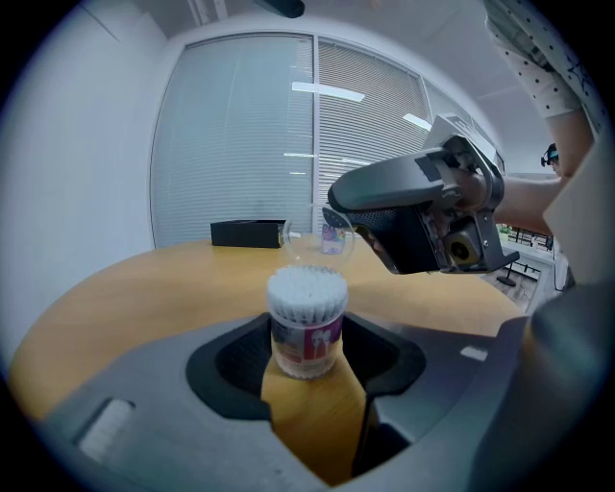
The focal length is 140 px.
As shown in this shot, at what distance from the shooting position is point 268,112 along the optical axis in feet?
2.261

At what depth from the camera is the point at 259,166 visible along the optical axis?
764 mm

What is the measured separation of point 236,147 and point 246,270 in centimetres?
80.4

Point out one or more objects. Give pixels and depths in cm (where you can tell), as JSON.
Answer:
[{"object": "cotton swab container", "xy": [307, 332], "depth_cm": 7.3}, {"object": "clear lid", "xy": [316, 235]}]

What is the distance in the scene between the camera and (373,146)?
0.856 meters

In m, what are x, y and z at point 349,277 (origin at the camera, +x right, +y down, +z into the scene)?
(0.083, 0.067, 0.277)

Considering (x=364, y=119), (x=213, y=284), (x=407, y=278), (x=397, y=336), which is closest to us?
(x=397, y=336)

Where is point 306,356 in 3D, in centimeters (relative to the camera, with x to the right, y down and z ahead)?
(-0.1, 7.3, 7.9)

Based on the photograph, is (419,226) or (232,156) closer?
(419,226)

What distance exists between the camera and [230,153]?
27.88 inches

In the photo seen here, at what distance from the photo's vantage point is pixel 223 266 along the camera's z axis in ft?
1.009

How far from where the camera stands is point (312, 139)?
0.779 meters

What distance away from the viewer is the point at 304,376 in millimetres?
84

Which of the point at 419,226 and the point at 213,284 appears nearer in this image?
the point at 419,226

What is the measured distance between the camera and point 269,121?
27.78 inches

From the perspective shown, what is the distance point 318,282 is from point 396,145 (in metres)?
1.305

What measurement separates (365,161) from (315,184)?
404mm

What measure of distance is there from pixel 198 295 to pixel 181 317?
5.5 cm
